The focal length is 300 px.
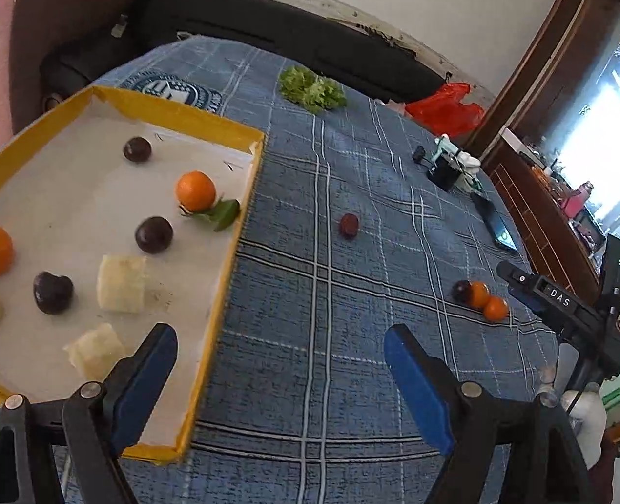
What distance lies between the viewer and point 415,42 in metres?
1.386

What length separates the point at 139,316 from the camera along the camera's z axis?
17.6 centimetres

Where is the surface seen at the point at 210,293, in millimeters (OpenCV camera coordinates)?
(-73, 31, 213)

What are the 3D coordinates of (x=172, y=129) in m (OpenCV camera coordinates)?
(-0.157, -0.143, 0.301)

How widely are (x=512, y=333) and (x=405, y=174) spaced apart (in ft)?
1.021

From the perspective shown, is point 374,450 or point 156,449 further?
point 374,450

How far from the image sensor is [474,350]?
0.305 meters

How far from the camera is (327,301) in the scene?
26.2cm

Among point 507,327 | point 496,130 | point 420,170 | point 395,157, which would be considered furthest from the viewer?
point 496,130

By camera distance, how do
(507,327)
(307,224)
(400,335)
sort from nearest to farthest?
(400,335) < (307,224) < (507,327)

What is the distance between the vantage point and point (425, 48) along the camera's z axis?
4.612 ft

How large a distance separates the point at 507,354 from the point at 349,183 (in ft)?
1.044

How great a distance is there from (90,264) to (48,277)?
0.042m

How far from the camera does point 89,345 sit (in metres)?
0.127

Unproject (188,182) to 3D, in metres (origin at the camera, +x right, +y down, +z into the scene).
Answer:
(-0.096, -0.055, 0.221)

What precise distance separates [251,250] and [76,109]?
26.5cm

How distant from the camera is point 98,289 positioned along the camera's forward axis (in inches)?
5.80

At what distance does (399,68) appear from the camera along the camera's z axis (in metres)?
1.371

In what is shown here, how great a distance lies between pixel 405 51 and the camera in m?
1.381

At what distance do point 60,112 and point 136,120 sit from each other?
0.097 meters

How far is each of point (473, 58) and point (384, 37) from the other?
61.9cm

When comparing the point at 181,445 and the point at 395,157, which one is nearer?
the point at 181,445

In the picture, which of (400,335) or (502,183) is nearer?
(400,335)
